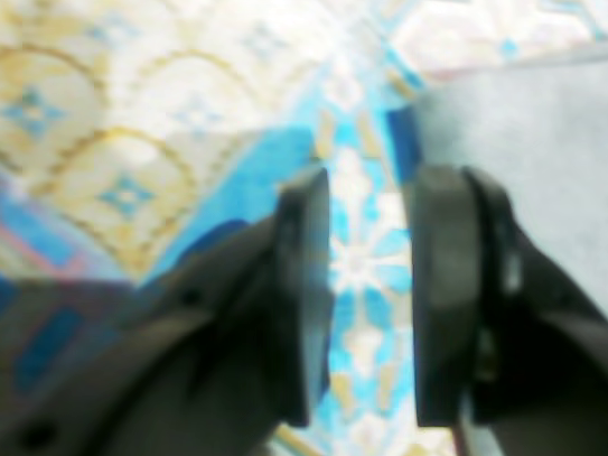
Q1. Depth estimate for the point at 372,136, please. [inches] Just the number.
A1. 7

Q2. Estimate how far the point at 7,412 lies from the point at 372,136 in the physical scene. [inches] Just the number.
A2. 5

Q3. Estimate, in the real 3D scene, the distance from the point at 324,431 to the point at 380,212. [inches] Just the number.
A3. 3

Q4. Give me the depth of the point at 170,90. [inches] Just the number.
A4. 7

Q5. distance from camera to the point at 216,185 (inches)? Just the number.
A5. 7

